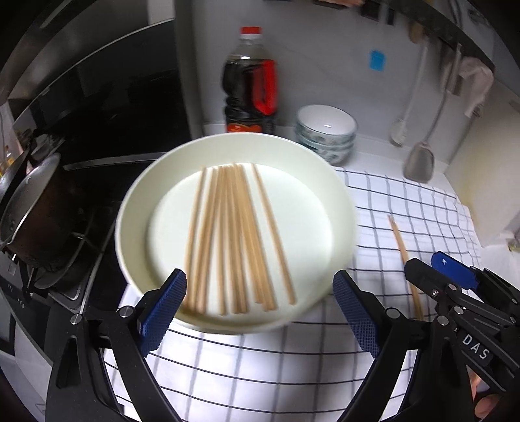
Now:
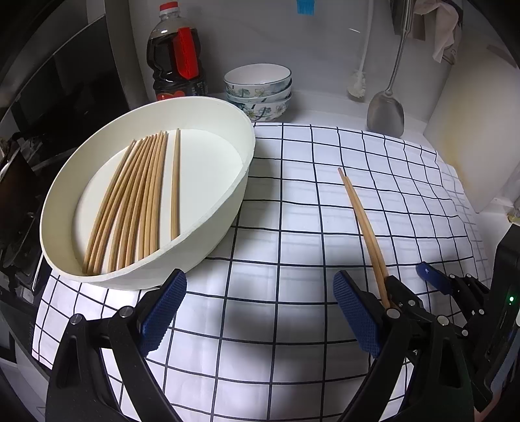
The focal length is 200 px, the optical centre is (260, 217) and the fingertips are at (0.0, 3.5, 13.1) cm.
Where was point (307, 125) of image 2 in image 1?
[364, 172]
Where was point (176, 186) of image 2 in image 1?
[273, 223]
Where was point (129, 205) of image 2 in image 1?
[227, 233]
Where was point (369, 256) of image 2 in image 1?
[410, 287]
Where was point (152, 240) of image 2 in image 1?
[262, 271]
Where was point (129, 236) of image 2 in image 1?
[235, 263]
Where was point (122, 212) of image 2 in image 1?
[220, 238]
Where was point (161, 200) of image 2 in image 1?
[259, 232]
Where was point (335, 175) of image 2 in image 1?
[387, 221]
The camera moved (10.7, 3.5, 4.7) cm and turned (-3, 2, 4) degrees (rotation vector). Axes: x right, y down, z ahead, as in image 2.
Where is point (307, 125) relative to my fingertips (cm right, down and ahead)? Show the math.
Same point in image 1: (364, 172)
Lens distortion: too large to triangulate
Depth ≈ 30.5 cm
Right of the camera ≈ 7.9 cm
Down from the camera ≈ -15.5 cm
Offset = (right, down, depth) − fingertips = (7.9, -15.5, 30.5) − (0.0, 3.5, 13.1) = (7.9, -19.0, 17.4) cm
Would the fingertips close on that exact spot? no
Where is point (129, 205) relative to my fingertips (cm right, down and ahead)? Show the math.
Same point in image 1: (227, 233)
Lens distortion: too large to triangulate
Depth ≈ 20.0 cm
Right of the camera ≈ -15.4 cm
Down from the camera ≈ -1.3 cm
Offset = (right, down, depth) − fingertips = (-15.4, -1.3, 20.0) − (0.0, 3.5, 13.1) = (-15.4, -4.8, 6.9) cm
Would the fingertips close on that exact spot? no
